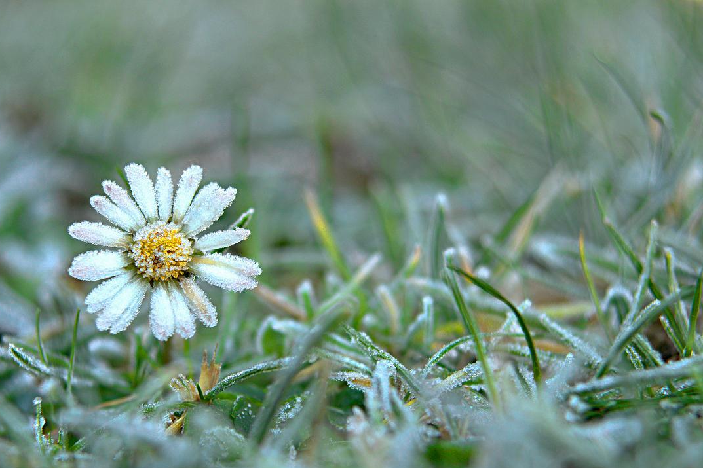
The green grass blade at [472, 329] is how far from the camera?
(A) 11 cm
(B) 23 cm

A

